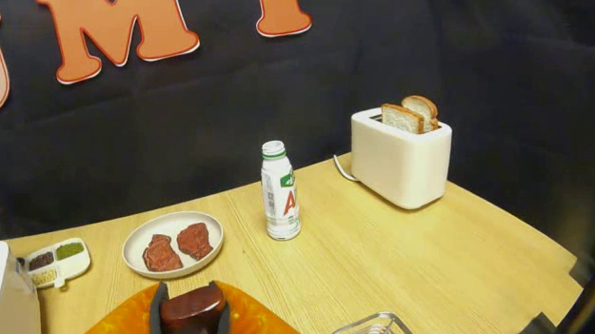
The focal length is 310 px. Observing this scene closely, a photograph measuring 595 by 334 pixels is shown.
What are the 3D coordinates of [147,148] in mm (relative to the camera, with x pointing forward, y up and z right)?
(684, 49, -365)

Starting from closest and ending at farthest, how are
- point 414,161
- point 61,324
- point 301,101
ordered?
point 61,324 → point 414,161 → point 301,101

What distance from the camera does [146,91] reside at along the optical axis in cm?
62.9

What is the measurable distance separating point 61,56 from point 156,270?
586 millimetres

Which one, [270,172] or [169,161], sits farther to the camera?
[169,161]

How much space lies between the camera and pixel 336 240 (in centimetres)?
50.6

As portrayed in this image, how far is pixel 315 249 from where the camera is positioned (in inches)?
19.19

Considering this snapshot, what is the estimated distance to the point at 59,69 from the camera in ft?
1.69

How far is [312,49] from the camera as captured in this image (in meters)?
0.76

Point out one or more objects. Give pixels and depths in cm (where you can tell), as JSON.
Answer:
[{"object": "oval plate", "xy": [173, 244], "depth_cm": 52.8}, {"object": "white divided dish", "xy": [58, 262], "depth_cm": 42.4}, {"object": "pale wooden table", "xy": [410, 267], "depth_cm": 42.0}, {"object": "white toaster", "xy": [399, 158], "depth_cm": 53.0}, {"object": "wall", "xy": [429, 10]}, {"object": "small bottle", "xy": [279, 191], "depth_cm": 47.9}]

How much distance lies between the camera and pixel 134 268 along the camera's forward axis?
1.388 ft

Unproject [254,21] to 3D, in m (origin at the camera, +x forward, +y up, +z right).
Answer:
(0.672, 0.401, -0.080)

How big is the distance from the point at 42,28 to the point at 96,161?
0.42 meters

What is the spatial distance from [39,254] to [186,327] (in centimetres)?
59.7

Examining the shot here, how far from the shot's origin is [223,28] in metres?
0.65

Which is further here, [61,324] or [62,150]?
[62,150]

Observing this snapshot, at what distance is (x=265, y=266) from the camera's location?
45.6 centimetres

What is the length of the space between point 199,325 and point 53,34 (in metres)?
0.76
